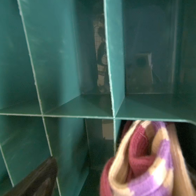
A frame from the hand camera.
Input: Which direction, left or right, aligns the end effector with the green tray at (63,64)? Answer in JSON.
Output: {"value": "left"}
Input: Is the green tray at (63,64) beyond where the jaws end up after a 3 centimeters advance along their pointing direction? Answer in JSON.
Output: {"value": true}
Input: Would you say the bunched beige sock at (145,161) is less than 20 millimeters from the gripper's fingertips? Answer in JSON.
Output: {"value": false}
